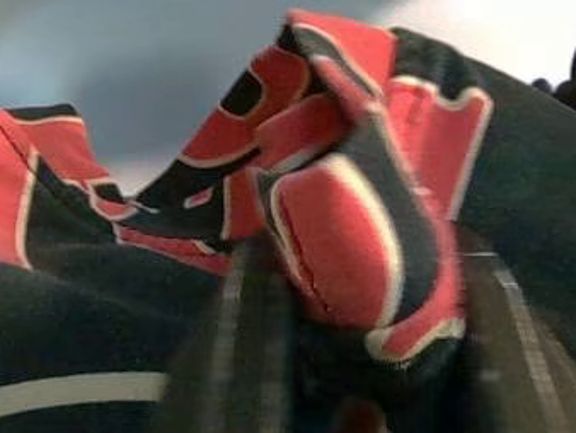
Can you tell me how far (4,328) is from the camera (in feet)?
0.344

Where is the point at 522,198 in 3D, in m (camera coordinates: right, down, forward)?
(0.036, -0.003, 0.107)

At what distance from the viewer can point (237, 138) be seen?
120 mm

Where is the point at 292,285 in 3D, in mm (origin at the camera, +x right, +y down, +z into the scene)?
(1, 8, 80)

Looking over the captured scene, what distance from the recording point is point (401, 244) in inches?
2.90

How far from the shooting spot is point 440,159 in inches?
4.22

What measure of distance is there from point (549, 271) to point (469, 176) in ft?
0.060

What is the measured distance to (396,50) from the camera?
0.112 meters

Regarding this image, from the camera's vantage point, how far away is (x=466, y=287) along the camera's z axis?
0.265 feet

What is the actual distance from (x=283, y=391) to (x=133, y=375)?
0.126ft

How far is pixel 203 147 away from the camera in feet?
0.405

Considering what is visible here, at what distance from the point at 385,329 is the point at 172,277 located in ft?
0.151

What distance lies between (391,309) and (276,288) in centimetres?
1.3

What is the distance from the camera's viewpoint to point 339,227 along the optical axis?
7.2 centimetres

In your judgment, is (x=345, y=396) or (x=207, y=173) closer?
(x=345, y=396)

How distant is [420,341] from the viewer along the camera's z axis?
0.250 feet

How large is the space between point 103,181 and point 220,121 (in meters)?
0.027

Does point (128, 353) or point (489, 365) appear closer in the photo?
point (489, 365)

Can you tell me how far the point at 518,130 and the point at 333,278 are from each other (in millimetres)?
52

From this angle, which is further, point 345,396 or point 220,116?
point 220,116

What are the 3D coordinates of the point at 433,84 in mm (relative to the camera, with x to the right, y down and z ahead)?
(23, -21, 108)
